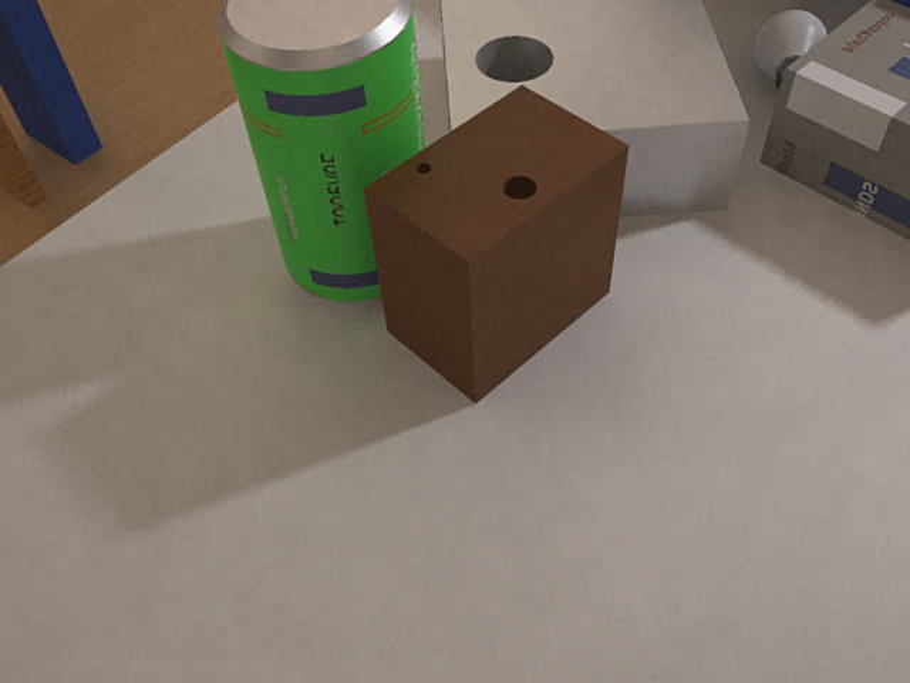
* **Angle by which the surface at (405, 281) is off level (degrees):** 90°
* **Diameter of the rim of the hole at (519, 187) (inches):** 0.5 in
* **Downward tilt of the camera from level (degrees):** 52°
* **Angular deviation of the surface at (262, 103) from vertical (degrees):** 0°
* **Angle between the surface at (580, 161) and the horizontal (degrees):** 0°
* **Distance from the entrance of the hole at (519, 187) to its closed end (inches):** 0.3 in
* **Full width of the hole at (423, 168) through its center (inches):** 0.2 in
